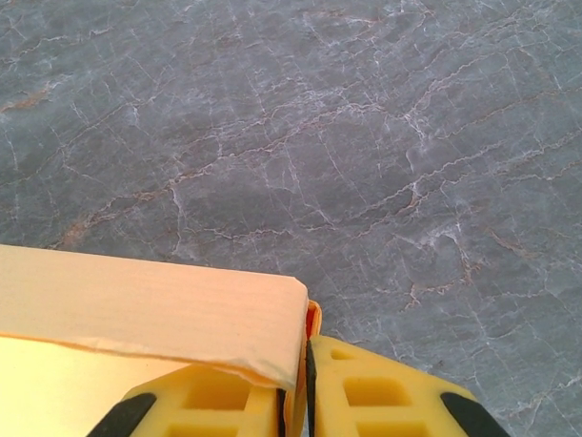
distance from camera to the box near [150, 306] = 9.0 cm.
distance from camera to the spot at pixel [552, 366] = 18.1 cm.
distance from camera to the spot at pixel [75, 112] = 23.8 cm.
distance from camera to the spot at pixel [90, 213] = 21.9 cm.
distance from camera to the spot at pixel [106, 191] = 22.2 cm.
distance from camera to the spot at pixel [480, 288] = 19.3 cm.
